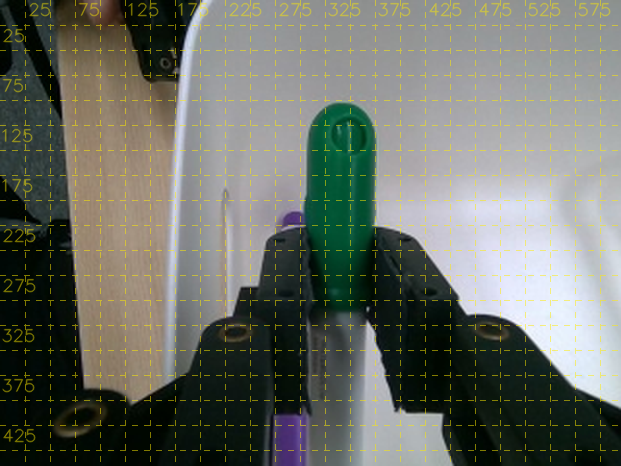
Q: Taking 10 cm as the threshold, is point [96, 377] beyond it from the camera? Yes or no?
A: yes
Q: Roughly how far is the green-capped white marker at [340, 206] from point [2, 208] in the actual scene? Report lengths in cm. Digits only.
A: 44
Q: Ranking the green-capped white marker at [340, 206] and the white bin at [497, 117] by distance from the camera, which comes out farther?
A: white bin
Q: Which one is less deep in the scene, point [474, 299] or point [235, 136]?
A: point [235, 136]
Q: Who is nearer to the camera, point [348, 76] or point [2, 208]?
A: point [348, 76]
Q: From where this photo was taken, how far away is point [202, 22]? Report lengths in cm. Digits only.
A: 10
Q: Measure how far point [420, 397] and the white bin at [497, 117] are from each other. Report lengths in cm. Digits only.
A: 14
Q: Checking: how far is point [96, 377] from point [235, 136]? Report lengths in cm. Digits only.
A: 15
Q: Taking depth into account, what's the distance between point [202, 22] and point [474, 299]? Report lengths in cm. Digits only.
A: 19
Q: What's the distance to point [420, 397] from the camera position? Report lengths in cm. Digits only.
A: 8
